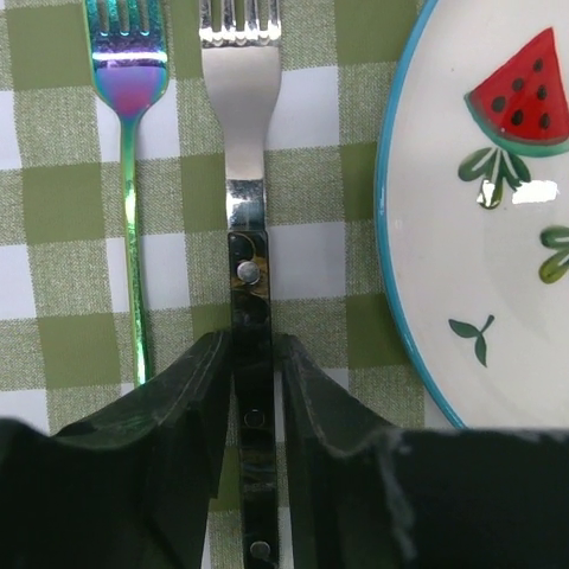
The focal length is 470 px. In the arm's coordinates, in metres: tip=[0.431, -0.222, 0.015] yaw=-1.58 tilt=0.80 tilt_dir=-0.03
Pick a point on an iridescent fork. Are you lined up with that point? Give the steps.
Iridescent fork: pixel (127, 46)
Where the gripper would land if lowered straight down: (253, 339)
Gap right in the image: about -0.038 m
Gap up in the image: about 0.090 m
Image right, in the arm's axes = (cos(yaw), sin(yaw)) = (cos(-1.58), sin(-1.58)) = (-0.009, -1.000)
Image up, in the arm's axes = (-sin(yaw), cos(yaw)) = (1.000, -0.009)
Move = gap right * image right + gap up * image up = -0.038 * (-0.009, -1.000) + 0.090 * (1.000, -0.009) = (0.090, 0.037) m
Target = tip + move = (0.431, -0.222) + (0.090, 0.037) = (0.521, -0.185) m
Length of the move = sqrt(0.090^2 + 0.037^2) = 0.097 m
Lined up (within 0.02 m)? 0.097 >= 0.02, so no
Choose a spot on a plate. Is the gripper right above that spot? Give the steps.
Plate: pixel (509, 162)
Where the gripper would land if lowered straight down: (253, 339)
Gap right in the image: about 0.077 m
Gap up in the image: about 0.055 m
Image right, in the arm's axes = (cos(yaw), sin(yaw)) = (cos(-1.58), sin(-1.58)) = (-0.009, -1.000)
Image up, in the arm's axes = (-sin(yaw), cos(yaw)) = (1.000, -0.009)
Move = gap right * image right + gap up * image up = 0.077 * (-0.009, -1.000) + 0.055 * (1.000, -0.009) = (0.054, -0.077) m
Target = tip + move = (0.431, -0.222) + (0.054, -0.077) = (0.485, -0.299) m
Length of the move = sqrt(0.054^2 + (-0.077)^2) = 0.094 m
Lined up (within 0.02 m)? 0.094 >= 0.02, so no
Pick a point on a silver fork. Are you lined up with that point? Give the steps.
Silver fork: pixel (241, 58)
Where the gripper would land if lowered straight down: (253, 339)
Gap right in the image: about -0.004 m
Gap up in the image: about 0.086 m
Image right, in the arm's axes = (cos(yaw), sin(yaw)) = (cos(-1.58), sin(-1.58)) = (-0.009, -1.000)
Image up, in the arm's axes = (-sin(yaw), cos(yaw)) = (1.000, -0.009)
Move = gap right * image right + gap up * image up = -0.004 * (-0.009, -1.000) + 0.086 * (1.000, -0.009) = (0.086, 0.003) m
Target = tip + move = (0.431, -0.222) + (0.086, 0.003) = (0.517, -0.219) m
Length of the move = sqrt(0.086^2 + 0.003^2) = 0.086 m
Lined up (within 0.02 m)? 0.086 >= 0.02, so no
